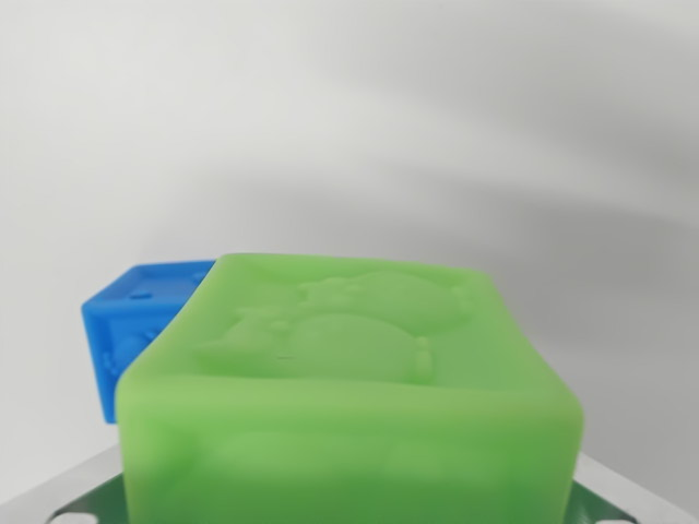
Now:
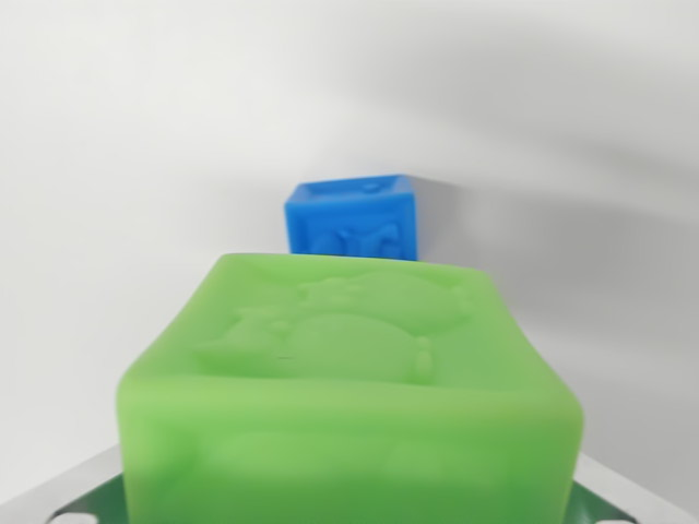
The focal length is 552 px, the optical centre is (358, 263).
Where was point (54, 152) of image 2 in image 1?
out of view
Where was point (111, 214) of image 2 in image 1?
out of view
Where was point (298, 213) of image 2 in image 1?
[97, 314]
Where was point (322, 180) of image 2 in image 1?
[159, 263]
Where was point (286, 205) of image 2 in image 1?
[83, 307]
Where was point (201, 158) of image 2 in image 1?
[31, 237]
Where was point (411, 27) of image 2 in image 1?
[242, 115]
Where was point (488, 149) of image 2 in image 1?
[329, 237]
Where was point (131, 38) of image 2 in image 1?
out of view
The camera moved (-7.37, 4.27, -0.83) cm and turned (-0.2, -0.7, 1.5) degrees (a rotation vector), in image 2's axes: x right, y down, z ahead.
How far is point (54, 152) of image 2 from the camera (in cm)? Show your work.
In image 1: out of view, so can't triangulate
Depth by eye: about 27.2 cm
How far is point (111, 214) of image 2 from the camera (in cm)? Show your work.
In image 1: out of view, so can't triangulate
Depth by eye: about 28.1 cm
